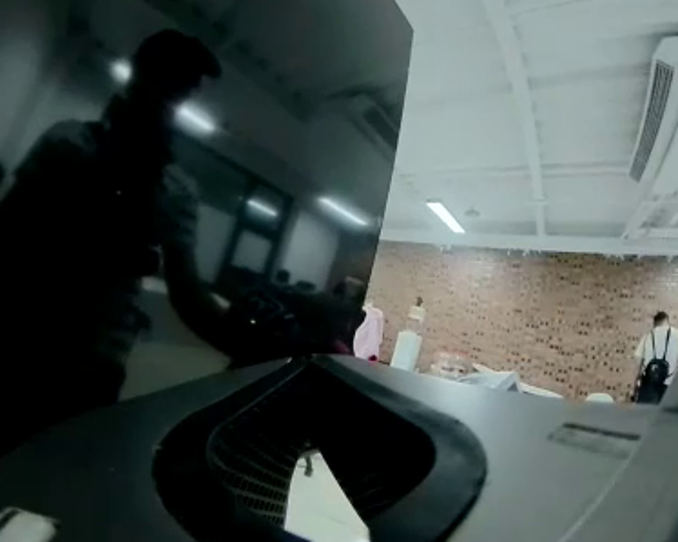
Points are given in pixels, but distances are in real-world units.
measured distance the point at (410, 271) to the point at (461, 247) ... 3.0 feet.
spatial distance the point at (428, 287) to the point at (477, 145) ... 8.3 feet.
camera range to the point at (410, 271) ... 15.3 feet.
depth at the point at (477, 145) ... 7.8 feet.
the point at (428, 287)-the point at (526, 276) closer to camera ... The point at (526, 276).
